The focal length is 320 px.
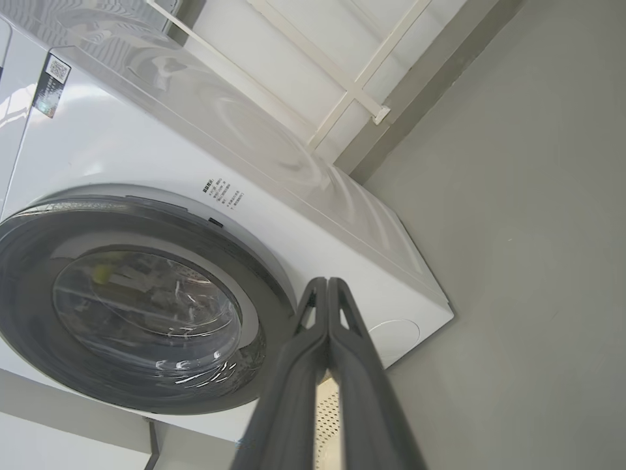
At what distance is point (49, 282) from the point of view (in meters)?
0.447

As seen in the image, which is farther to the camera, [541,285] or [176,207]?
[541,285]

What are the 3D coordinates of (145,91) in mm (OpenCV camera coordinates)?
(-198, -169, 371)

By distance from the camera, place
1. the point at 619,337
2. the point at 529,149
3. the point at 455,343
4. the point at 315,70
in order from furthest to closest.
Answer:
the point at 315,70
the point at 529,149
the point at 455,343
the point at 619,337

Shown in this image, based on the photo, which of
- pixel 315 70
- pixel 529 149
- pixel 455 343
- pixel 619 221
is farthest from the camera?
pixel 315 70

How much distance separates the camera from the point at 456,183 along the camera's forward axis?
0.751 m

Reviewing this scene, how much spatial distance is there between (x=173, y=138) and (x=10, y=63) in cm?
17.5

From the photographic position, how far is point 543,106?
0.643m

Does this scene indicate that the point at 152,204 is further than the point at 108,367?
No

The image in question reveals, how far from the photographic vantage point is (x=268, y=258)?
16.60 inches

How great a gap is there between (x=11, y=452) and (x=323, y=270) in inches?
60.85

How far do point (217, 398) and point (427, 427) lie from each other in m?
0.359

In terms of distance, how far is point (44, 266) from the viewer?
1.378 feet

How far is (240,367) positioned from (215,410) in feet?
0.429

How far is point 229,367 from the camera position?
540mm

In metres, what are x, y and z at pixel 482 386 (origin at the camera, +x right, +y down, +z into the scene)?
(0.252, 0.225, 0.461)

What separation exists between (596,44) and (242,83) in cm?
92.2

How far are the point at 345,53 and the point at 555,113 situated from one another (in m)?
0.662

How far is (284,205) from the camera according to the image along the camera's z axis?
40.6 centimetres

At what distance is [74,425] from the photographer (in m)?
1.225

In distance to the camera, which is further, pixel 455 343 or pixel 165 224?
pixel 455 343

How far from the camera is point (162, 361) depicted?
582 mm

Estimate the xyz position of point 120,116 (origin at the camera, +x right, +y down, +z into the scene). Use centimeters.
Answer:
(-20.9, -12.8, 34.1)
